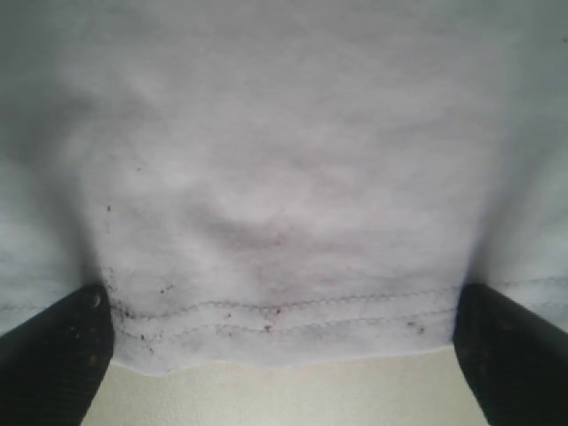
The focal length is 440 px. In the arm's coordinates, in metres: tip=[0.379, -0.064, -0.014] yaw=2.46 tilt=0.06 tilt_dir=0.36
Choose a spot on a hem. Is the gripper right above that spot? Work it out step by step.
Hem: at (284, 319)
Where the gripper would land: (288, 313)
Error right in the image ~ -0.001 m
Error up in the image ~ -0.002 m
Image right, in the arm's axes = (cos(yaw), sin(yaw)) = (cos(2.46), sin(2.46)) = (-0.777, 0.630)
Image up, in the arm's axes = (-sin(yaw), cos(yaw)) = (-0.630, -0.777)
Move = error right * image right + error up * image up = -0.001 * (-0.777, 0.630) + (-0.002) * (-0.630, -0.777) = (0.002, 0.001) m
Target = tip + move = (0.379, -0.064) + (0.002, 0.001) = (0.381, -0.063) m
Length of the move = sqrt(0.002**2 + 0.001**2) = 0.002 m
Lined up (within 0.02 m)? 0.002 < 0.02, so yes
